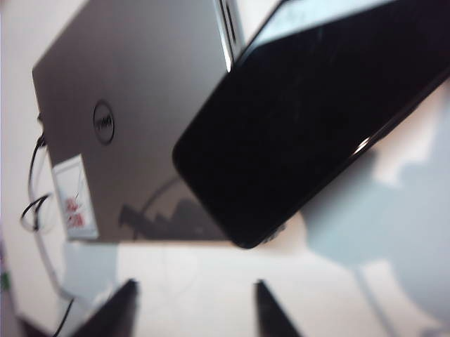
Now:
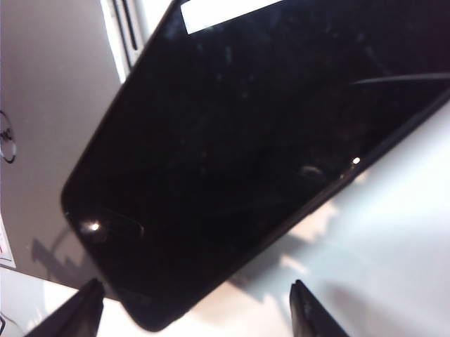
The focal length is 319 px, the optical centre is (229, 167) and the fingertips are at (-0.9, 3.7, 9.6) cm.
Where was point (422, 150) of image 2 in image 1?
out of view
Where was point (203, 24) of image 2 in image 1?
[302, 22]
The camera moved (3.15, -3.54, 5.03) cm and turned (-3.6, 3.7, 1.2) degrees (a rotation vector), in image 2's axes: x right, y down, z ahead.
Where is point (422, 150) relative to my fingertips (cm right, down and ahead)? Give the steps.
Match in image 1: out of view, so can't triangulate
Estimated depth ≈ 9.0 cm
Right of the camera = (x − centre x) × depth ÷ focal length = (422 − 229) × 9.0 ÷ 319 = 5.4 cm
Down from the camera = (y − centre y) × depth ÷ focal length = (150 − 167) × 9.0 ÷ 319 = -0.5 cm
Offset = (right, down, depth) − fingertips = (5.4, -0.5, 9.0) − (-0.9, 3.7, 9.6) = (6.3, -4.2, -0.6) cm
Between the fingers? no
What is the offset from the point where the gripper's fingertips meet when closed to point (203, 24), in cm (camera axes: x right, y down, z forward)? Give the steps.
Match in image 1: (302, 22)
Lens distortion: small
With the camera's turn undone = (302, 22) rotated by (3.6, -3.7, -1.2) degrees = (279, -2)
Parallax in x = 279 − 203 = 76 px
Pixels from centre = 279 − 229 = 50 px
Depth = (focal length × move right − pixels from centre × move ahead) ÷ parallax = (319 × 3.15 − 50 × 5.03) ÷ 76 = (1004.85 − 251.5) ÷ 76 = 753.35 ÷ 76 = 9.9 cm
Right of the camera = (x − centre x) × depth ÷ focal length = (203 − 229) × 9.9 ÷ 319 = -0.8 cm
Down from the camera = (y − centre y) × depth ÷ focal length = (24 − 167) × 9.9 ÷ 319 = -4.4 cm
Offset = (right, down, depth) − fingertips = (-0.8, -4.4, 9.9) − (-0.9, 3.7, 9.6) = (0.1, -8.1, 0.3) cm
Between the fingers? no
